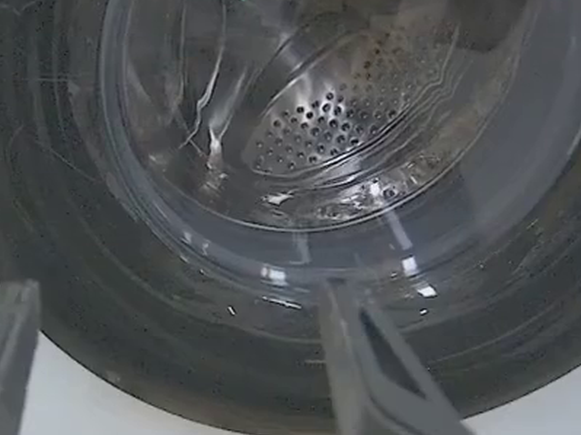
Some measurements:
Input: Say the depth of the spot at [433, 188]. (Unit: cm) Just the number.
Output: 54.1
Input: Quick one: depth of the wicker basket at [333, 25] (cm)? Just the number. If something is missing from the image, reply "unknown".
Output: unknown
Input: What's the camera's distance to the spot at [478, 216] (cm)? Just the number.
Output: 53.1
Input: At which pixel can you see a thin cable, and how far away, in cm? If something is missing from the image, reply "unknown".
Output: unknown
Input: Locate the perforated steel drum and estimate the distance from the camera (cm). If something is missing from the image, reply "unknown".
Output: [342, 112], 51.8 centimeters
